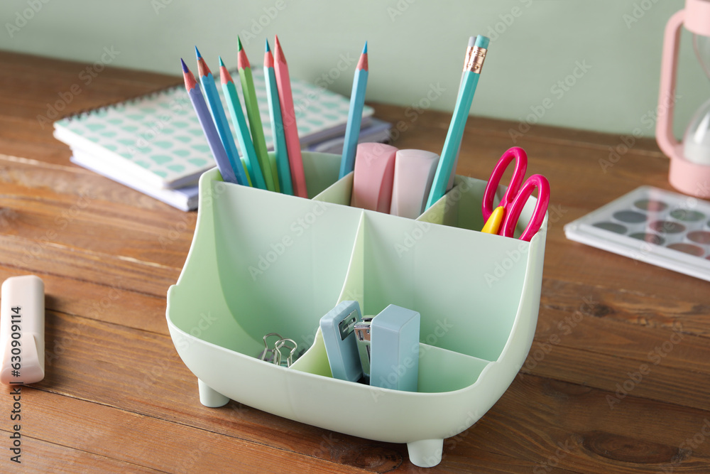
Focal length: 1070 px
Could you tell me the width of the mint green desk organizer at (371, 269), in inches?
Something like 7.8 in.
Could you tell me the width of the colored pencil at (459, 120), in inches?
Something like 0.3 in.
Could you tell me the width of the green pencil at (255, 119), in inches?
Something like 0.3 in.
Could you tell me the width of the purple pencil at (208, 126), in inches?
Something like 0.3 in.
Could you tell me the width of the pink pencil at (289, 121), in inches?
Something like 0.3 in.
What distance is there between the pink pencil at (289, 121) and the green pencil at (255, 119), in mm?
Close to 20 mm.
